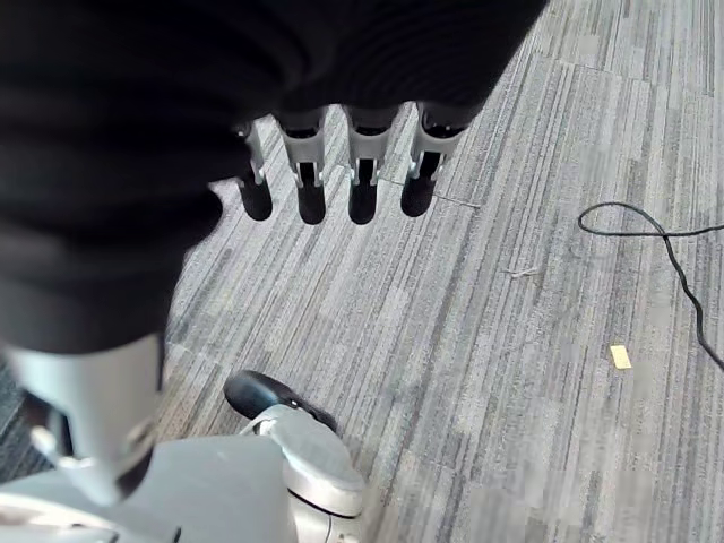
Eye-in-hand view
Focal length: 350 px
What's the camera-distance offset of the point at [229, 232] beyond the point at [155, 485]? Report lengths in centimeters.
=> ~42.4 cm
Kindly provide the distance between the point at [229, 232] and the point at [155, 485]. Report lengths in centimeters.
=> ~49.3 cm
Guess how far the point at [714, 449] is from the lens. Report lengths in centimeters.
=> ~49.8 cm
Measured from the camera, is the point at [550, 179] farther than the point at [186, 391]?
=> Yes
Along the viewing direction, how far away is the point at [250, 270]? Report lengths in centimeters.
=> ~62.0 cm
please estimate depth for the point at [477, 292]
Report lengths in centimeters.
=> ~59.0 cm
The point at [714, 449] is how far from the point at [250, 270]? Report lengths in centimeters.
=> ~75.3 cm
